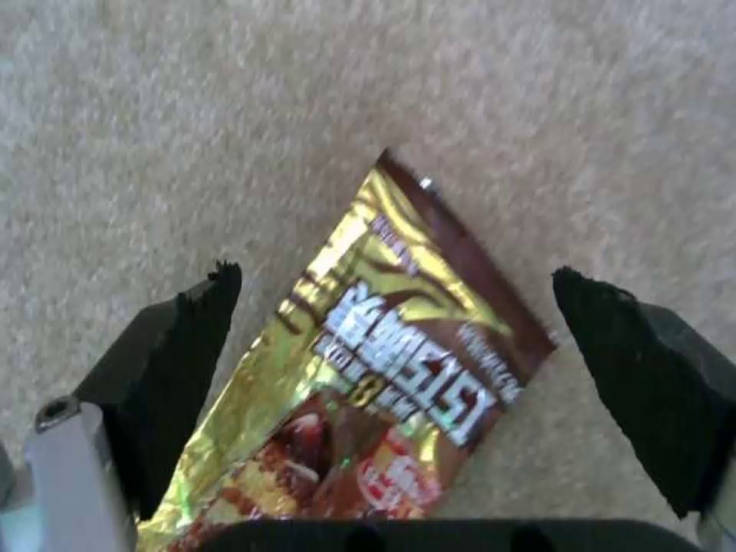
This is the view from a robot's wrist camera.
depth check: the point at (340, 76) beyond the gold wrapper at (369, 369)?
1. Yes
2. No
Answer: 1
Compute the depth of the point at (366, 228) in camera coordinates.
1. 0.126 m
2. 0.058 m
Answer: 1
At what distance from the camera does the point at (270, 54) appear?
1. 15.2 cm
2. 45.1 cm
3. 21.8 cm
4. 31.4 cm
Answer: 1
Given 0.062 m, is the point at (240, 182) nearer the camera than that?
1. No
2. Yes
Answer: 1
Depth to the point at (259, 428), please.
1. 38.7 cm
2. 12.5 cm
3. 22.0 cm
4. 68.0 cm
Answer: 2
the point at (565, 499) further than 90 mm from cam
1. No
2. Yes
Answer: 2
